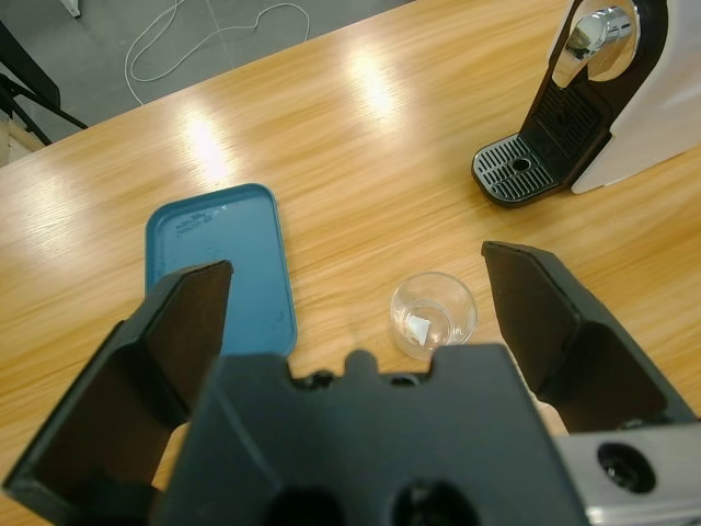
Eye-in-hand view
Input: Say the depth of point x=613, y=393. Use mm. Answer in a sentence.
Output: Seen from the camera, point x=613, y=393 lies at a depth of 69 mm.
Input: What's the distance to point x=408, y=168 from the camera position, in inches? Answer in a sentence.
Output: Seen from the camera, point x=408, y=168 lies at a depth of 16.6 in.
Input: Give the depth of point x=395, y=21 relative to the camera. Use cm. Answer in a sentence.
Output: The distance from the camera to point x=395, y=21 is 51.1 cm.
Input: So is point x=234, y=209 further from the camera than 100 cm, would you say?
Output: No.
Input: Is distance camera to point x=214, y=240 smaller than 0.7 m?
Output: Yes.
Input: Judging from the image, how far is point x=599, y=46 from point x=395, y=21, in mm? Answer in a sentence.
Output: Between point x=599, y=46 and point x=395, y=21, the distance is 386 mm.
